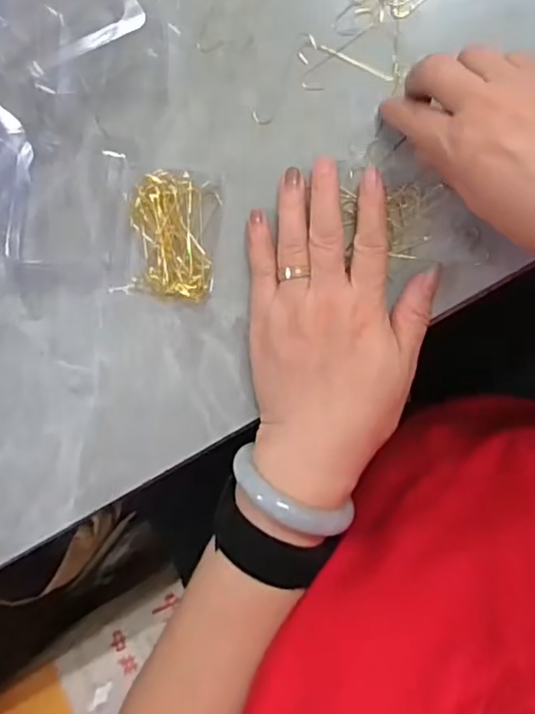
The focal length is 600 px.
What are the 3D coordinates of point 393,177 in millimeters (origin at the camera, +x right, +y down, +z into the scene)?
(74, -106, 331)

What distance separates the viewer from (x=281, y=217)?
1.089ft

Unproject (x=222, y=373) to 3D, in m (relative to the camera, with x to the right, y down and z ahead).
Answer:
(-0.024, 0.004, 0.358)

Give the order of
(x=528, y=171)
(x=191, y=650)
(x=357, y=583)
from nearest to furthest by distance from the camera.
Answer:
1. (x=528, y=171)
2. (x=357, y=583)
3. (x=191, y=650)

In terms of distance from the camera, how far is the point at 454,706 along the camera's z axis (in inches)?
9.57

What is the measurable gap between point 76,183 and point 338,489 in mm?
230

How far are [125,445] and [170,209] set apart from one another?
138mm

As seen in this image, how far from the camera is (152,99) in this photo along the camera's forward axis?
0.35 meters

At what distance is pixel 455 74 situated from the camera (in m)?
0.26

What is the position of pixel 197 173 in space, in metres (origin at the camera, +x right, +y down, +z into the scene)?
(-0.041, -0.111, 0.343)

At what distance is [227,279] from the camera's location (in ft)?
1.16

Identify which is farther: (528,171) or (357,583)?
(357,583)

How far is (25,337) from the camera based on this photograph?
0.37 metres

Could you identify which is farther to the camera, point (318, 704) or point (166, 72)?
point (166, 72)

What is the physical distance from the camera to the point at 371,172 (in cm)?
32.3

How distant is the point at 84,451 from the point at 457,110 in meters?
0.28

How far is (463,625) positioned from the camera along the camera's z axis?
262 millimetres

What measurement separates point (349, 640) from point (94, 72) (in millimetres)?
330

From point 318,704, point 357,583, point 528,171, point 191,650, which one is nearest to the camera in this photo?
point 528,171

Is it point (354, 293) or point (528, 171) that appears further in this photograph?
point (354, 293)

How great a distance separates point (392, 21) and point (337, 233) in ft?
0.45

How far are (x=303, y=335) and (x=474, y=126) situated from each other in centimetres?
13.7

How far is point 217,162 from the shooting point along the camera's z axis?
0.34 meters
